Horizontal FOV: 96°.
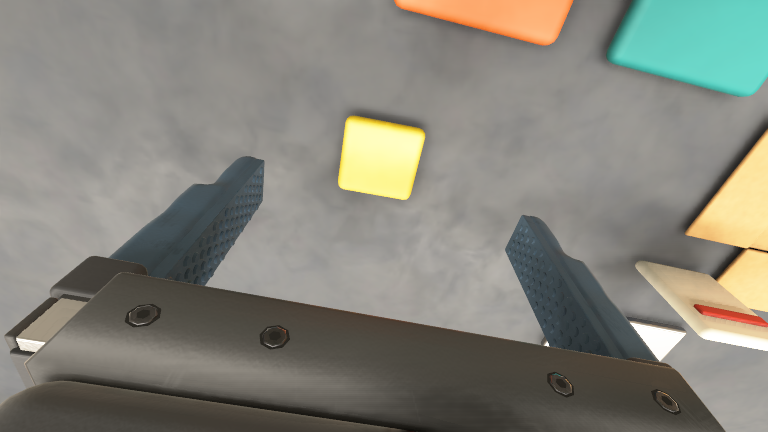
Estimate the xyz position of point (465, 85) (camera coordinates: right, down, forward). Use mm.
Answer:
(48, -77, 206)

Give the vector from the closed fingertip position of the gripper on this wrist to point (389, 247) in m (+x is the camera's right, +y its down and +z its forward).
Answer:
(0.000, 0.028, 0.114)

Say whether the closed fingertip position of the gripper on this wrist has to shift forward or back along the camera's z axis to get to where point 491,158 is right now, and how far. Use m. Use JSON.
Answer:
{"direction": "forward", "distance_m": 0.076}

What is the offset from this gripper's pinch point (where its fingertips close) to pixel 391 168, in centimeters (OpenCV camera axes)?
(0.1, -2.7, 7.1)

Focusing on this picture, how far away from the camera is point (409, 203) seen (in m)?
0.247

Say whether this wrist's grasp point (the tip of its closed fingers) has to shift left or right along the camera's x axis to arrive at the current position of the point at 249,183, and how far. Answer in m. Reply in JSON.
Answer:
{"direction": "left", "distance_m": 0.053}

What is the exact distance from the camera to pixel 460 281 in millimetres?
282

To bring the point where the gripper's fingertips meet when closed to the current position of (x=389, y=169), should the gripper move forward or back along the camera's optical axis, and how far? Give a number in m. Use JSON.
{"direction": "forward", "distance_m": 0.071}

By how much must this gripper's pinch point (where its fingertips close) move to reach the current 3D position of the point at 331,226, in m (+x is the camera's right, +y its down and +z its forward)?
(-0.043, 0.011, 0.106)

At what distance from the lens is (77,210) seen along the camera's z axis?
25.7 centimetres

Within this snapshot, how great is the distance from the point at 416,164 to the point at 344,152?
46 millimetres

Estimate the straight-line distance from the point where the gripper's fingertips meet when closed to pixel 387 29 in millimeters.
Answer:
107

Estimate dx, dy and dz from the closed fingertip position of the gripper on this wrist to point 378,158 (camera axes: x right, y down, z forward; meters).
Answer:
(-0.007, -0.033, 0.068)

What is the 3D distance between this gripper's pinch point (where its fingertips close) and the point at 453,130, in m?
0.093

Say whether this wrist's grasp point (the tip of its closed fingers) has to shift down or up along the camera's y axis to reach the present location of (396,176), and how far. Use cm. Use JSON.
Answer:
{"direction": "up", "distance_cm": 2.2}

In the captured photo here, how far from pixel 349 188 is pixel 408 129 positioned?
55 mm

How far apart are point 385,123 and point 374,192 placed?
4.6 cm

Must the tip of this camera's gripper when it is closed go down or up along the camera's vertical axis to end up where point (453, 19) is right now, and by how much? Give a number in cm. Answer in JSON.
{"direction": "up", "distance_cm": 9.8}

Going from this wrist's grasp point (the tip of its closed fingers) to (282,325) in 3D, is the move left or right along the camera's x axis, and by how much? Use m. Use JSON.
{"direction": "left", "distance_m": 0.021}

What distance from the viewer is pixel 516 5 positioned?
175mm
